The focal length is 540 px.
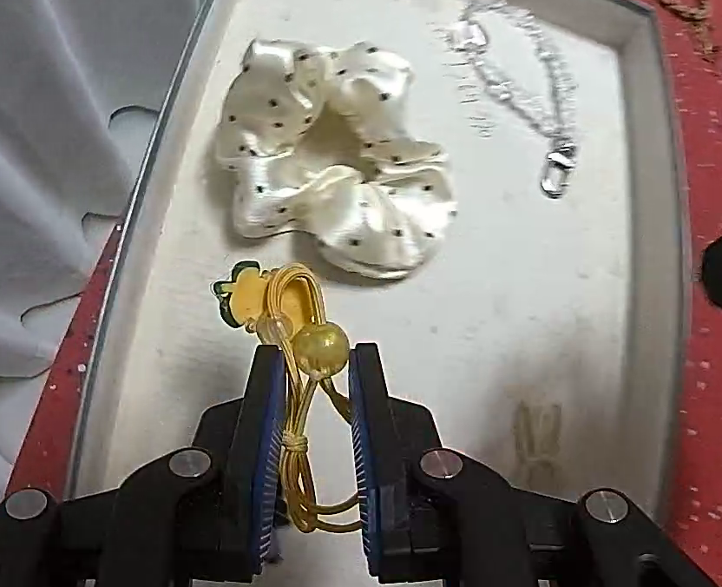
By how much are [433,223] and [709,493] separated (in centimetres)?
19.8

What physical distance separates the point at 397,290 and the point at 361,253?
0.026 meters

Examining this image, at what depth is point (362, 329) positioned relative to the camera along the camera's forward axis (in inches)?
7.74

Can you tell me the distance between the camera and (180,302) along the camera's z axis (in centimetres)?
18.9

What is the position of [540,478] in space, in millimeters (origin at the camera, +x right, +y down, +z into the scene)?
(72, 75, 199)

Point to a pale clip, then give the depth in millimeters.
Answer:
[539,438], 201 millimeters

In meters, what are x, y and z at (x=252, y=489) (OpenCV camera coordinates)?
(-0.016, 0.031, 0.079)

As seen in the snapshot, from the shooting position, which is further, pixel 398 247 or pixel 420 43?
pixel 420 43

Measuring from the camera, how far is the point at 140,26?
0.526 m

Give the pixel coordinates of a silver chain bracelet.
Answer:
(521, 82)

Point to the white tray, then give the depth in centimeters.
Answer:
(660, 151), 21.2 centimeters

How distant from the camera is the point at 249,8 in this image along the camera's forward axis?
21.6 cm

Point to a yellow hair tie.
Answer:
(292, 316)

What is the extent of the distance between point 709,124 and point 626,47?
0.073m

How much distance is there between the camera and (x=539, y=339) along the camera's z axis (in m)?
0.209

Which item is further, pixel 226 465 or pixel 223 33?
pixel 223 33

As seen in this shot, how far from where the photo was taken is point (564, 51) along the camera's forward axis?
23.9cm

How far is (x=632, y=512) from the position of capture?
69mm

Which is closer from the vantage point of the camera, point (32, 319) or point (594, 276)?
point (594, 276)

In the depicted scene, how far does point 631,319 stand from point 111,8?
1.770 feet

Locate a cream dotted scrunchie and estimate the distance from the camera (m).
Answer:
[331, 168], 0.183 m

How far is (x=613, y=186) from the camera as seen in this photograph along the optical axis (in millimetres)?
229
